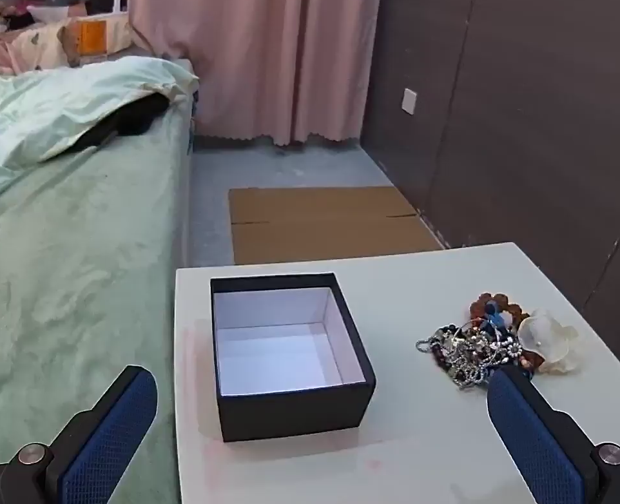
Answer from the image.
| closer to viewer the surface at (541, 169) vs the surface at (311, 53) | the surface at (541, 169) |
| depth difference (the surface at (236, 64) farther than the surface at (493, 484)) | 125.5 cm |
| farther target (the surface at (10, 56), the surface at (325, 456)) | the surface at (10, 56) |
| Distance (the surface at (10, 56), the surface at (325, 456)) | 192.5 cm |
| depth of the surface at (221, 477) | 23.3 cm |
